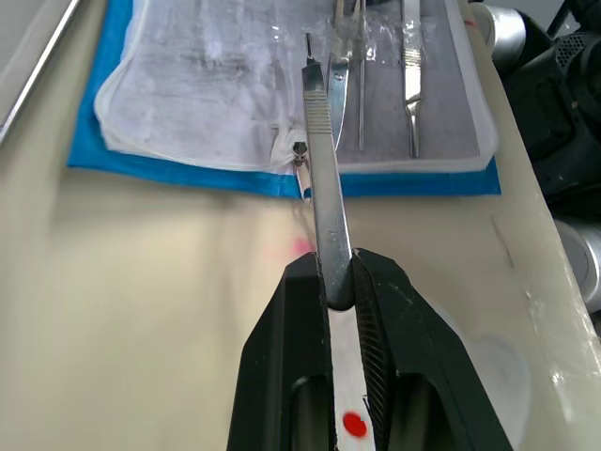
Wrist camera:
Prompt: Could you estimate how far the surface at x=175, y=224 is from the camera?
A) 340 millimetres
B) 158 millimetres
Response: B

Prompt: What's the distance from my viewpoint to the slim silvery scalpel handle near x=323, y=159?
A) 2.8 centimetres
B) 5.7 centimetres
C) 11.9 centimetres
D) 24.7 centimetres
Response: C

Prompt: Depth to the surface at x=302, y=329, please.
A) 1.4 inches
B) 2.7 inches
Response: B

